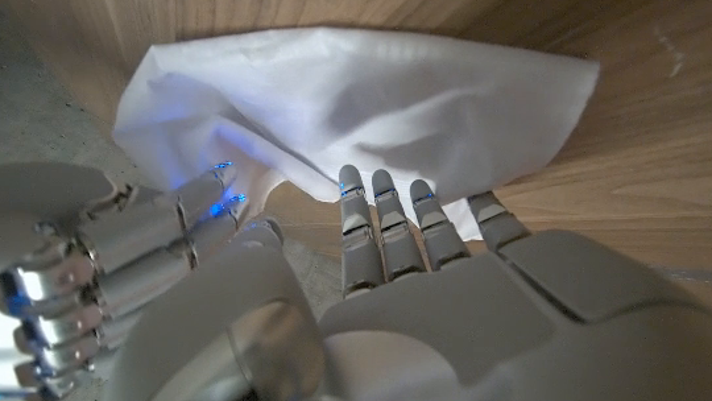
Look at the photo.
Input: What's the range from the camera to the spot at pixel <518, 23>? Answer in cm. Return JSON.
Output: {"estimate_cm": 9.1}
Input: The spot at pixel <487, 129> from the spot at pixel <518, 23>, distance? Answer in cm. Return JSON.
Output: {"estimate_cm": 4.1}
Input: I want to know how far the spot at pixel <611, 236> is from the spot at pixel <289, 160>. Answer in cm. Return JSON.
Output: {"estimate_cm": 19.7}
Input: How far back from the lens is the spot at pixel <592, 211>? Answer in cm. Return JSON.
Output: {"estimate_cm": 15.2}
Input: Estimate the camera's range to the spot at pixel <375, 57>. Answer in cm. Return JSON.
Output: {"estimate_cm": 11.6}
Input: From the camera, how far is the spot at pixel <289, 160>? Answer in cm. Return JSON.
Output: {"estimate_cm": 19.5}
